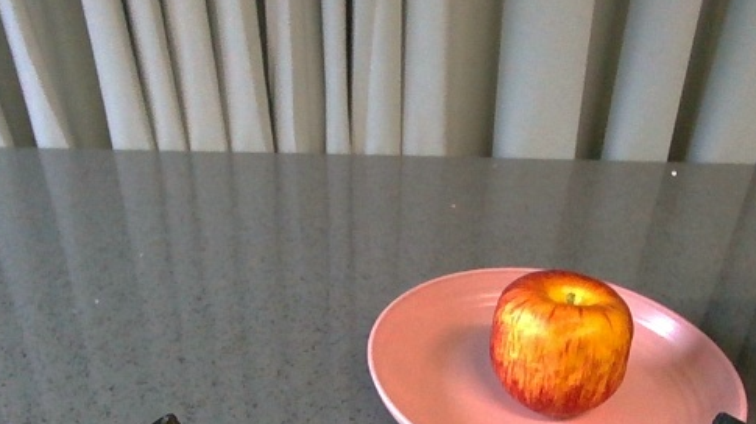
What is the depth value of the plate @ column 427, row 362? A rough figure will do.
14 inches

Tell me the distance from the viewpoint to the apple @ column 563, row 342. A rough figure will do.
11 inches

